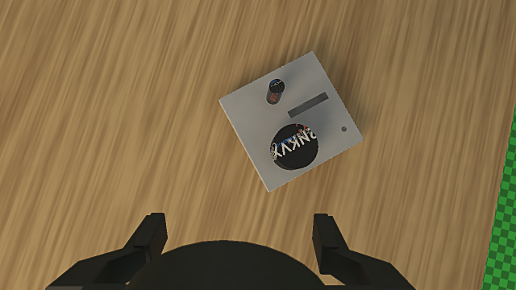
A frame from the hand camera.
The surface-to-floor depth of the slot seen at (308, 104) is 1.0 centimetres.
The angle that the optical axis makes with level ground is 83°.
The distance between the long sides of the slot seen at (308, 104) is 0.7 centimetres.
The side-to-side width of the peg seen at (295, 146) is 3.6 centimetres.
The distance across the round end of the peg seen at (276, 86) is 1.2 centimetres.
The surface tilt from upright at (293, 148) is 90°.
